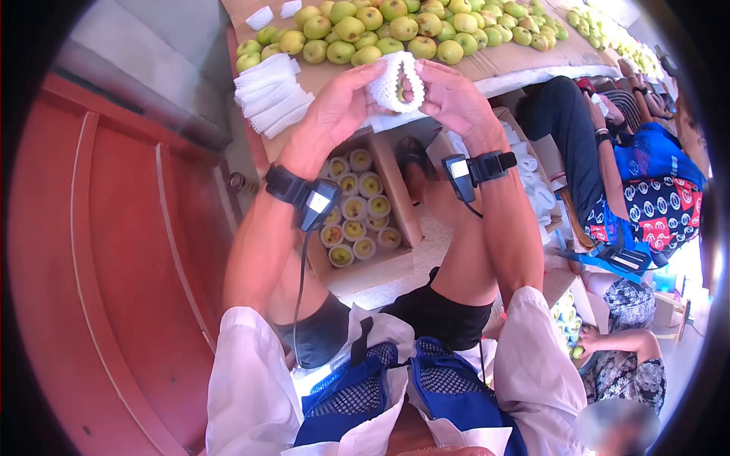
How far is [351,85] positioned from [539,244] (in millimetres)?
328

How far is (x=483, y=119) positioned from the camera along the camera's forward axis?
0.243m

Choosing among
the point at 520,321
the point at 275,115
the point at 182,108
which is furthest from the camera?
the point at 182,108

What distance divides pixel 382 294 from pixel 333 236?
27.3 cm

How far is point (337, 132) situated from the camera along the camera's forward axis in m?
0.279

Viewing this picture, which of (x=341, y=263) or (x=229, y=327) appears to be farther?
(x=341, y=263)

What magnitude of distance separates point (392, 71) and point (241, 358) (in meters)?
0.370

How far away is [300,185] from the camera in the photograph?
0.274m

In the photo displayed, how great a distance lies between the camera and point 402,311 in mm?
490

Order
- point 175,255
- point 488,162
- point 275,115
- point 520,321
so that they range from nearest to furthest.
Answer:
point 520,321
point 488,162
point 275,115
point 175,255

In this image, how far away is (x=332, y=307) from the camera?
482 millimetres

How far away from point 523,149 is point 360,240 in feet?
1.997

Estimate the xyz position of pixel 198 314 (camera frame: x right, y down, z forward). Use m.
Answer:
(-0.415, 0.199, 0.456)

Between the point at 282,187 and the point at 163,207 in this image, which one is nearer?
the point at 282,187

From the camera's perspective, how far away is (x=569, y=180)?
1.551ft

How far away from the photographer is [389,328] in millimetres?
456

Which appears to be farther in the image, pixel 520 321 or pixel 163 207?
pixel 163 207

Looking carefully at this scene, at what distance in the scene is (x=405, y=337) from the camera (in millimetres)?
449

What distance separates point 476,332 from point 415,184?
460 millimetres

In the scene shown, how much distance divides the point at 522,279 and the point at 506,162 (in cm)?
16.6

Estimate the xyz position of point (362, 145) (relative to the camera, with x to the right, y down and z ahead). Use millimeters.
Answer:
(-2, -300, 734)

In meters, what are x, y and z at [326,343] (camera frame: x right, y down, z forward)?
(-0.070, 0.209, 0.416)

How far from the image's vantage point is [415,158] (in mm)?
777
